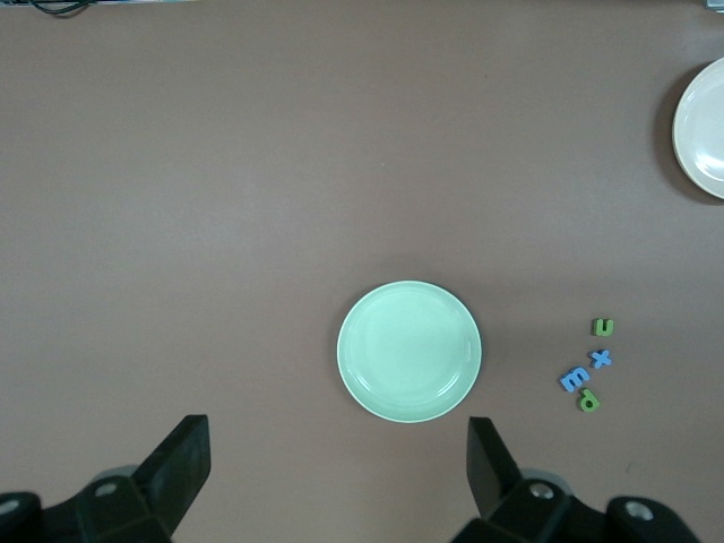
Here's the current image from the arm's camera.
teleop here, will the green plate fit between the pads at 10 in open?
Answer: yes
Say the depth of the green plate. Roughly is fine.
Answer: about 25 in
